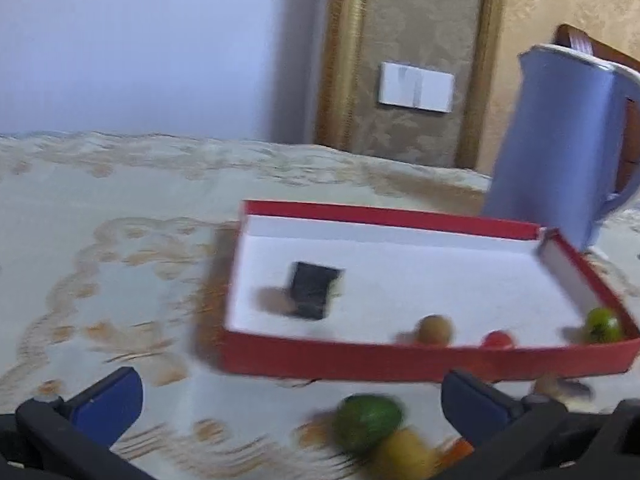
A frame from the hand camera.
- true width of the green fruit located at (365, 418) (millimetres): 36
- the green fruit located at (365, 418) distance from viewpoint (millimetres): 211
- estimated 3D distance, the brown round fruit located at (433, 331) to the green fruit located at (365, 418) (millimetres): 95
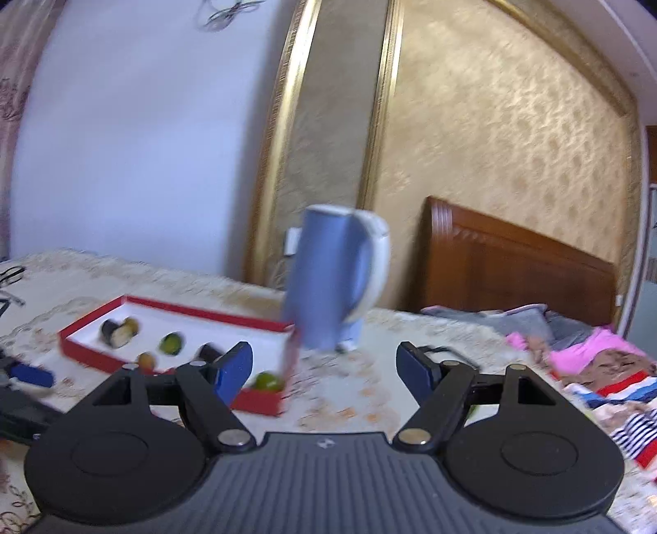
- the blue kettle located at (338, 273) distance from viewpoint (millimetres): 487
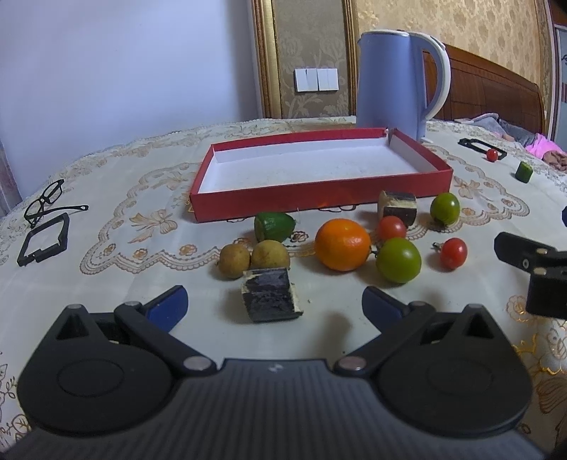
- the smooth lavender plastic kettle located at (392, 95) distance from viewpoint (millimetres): 409
